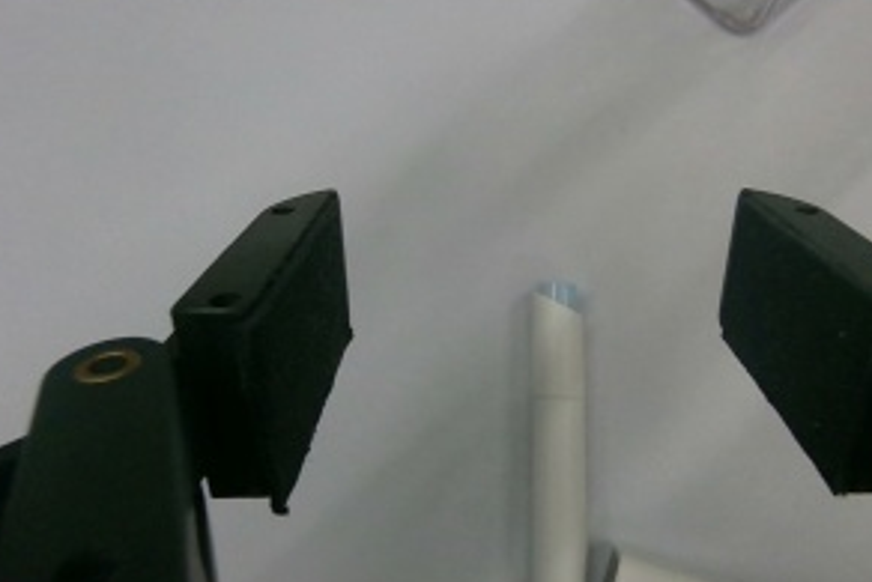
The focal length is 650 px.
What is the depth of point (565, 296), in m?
0.17
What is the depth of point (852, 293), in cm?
7.8
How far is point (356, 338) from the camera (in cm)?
17.1
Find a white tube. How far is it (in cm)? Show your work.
Position in the image: (559, 538)
Opposite edges: (536, 453), (583, 453)
Apparent span = 583 - 536 = 47 px
Real span ≈ 1.1 cm
Distance = focal length × real span / apparent span = 650 × 1.1 / 47 = 15.2 cm
